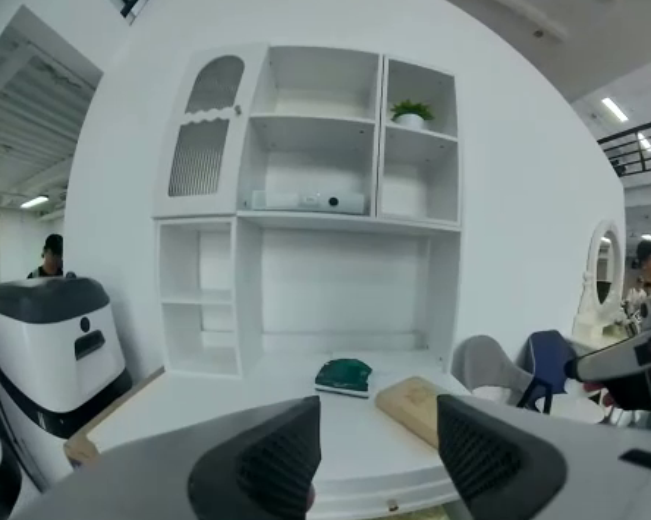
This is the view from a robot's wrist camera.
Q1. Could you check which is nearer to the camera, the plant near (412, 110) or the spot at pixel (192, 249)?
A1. The plant near (412, 110)

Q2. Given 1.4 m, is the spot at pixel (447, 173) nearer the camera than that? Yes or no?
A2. Yes

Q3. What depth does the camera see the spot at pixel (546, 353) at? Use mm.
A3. ~746 mm

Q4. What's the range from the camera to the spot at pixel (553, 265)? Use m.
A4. ~0.843 m

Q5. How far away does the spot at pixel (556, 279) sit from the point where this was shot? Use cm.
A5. ~84.2 cm

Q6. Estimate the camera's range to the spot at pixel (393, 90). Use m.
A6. ~0.771 m

